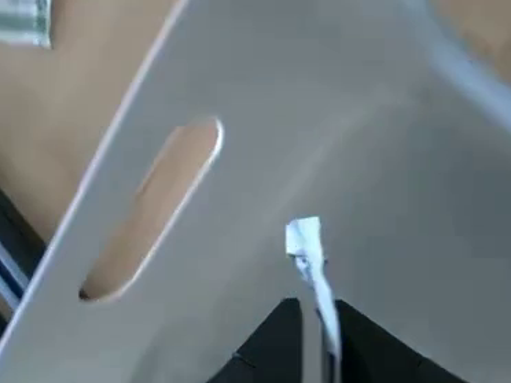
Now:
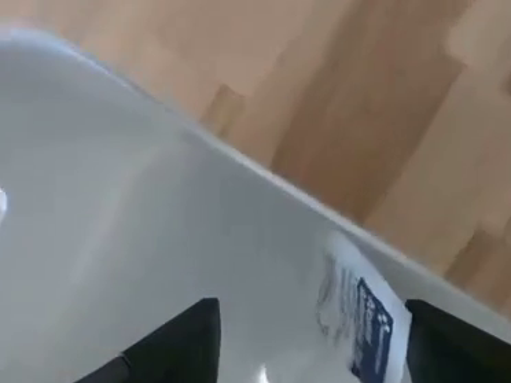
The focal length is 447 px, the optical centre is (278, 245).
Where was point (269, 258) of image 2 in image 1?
[492, 249]
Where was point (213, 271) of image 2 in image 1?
[417, 253]
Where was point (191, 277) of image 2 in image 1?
[389, 257]
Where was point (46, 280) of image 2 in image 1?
[230, 236]
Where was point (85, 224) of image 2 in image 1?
[278, 182]
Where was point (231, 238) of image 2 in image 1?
[446, 217]
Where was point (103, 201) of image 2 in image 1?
[301, 159]
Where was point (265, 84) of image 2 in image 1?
out of view
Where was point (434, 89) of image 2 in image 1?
out of view
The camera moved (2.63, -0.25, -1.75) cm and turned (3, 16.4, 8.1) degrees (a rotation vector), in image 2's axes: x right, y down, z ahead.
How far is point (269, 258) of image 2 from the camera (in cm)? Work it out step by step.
Match in image 1: (492, 249)
Lens distortion: small
With the camera's turn undone = (492, 249) rotated by (-3, -16.4, -8.1) degrees = (351, 252)
Parallax in x = 351 - 269 = 82 px
Pixels from centre = 351 - 278 = 73 px
Depth = (focal length * move right - pixels from centre * move ahead) / parallax = (447 * 2.63 - 73 * (-1.75)) / 82 = (1175.61 - (-127.75)) / 82 = 1303.36 / 82 = 15.9 cm
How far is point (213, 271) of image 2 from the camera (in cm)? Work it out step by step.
Match in image 1: (417, 253)
Lens distortion: small
With the camera's turn undone = (417, 253) rotated by (-3, -16.4, -8.1) degrees = (287, 266)
Parallax in x = 287 - 213 = 74 px
Pixels from centre = 287 - 278 = 9 px
Depth = (focal length * move right - pixels from centre * move ahead) / parallax = (447 * 2.63 - 9 * (-1.75)) / 74 = (1175.61 - (-15.75)) / 74 = 1191.36 / 74 = 16.1 cm
